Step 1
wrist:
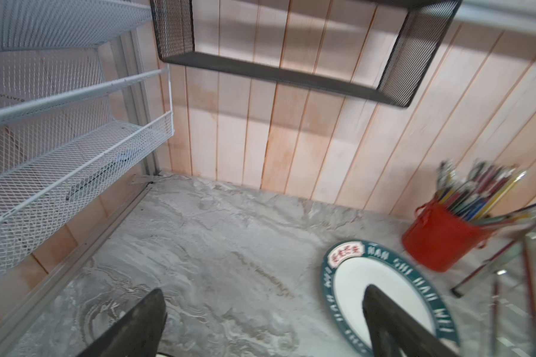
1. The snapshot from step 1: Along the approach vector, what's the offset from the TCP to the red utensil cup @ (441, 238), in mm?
214 millimetres
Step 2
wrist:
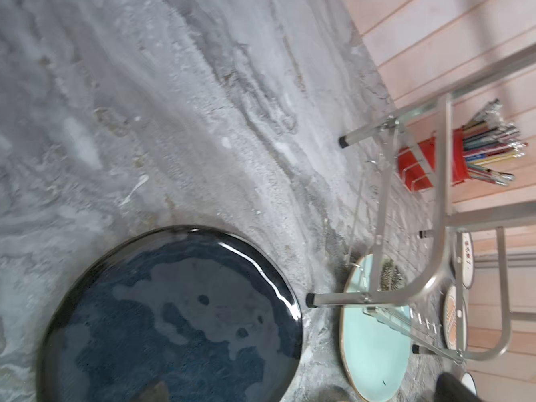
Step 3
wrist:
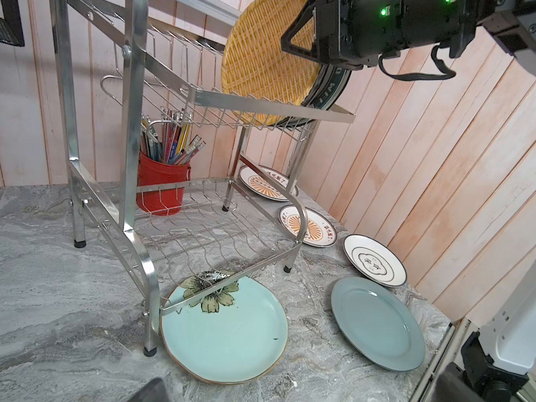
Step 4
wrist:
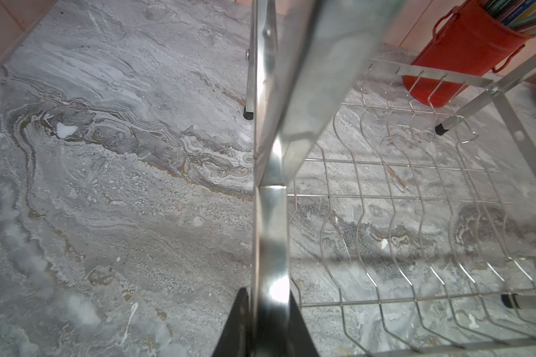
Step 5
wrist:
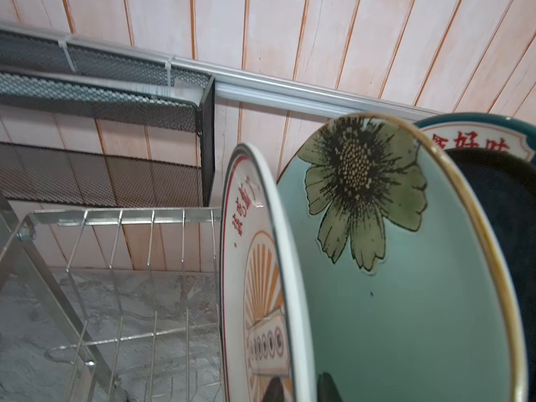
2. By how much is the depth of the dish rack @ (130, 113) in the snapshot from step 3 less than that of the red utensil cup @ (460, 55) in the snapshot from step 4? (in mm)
68 millimetres
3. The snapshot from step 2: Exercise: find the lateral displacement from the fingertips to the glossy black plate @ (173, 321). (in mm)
93 millimetres left
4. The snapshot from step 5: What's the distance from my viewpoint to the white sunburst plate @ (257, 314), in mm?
162 millimetres
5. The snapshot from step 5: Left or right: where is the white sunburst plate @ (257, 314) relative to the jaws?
left
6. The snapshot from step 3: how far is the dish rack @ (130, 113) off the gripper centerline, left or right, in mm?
130 millimetres left
